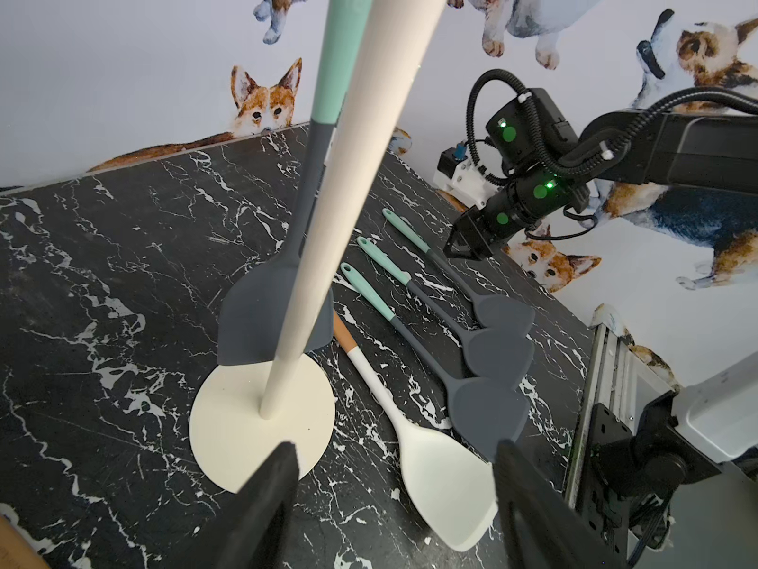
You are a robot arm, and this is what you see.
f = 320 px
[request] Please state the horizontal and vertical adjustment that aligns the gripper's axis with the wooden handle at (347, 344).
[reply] 2.5 inches to the left, then 6.2 inches down.
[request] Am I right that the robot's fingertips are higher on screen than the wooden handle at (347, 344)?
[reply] No.
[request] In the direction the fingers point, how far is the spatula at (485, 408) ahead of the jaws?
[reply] Around 9.1 inches.
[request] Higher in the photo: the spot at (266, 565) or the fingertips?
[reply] The fingertips.
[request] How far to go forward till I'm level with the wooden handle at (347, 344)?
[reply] Around 10.0 inches.
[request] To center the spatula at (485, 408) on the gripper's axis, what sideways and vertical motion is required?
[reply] 4.4 inches to the right, then 9.3 inches down.
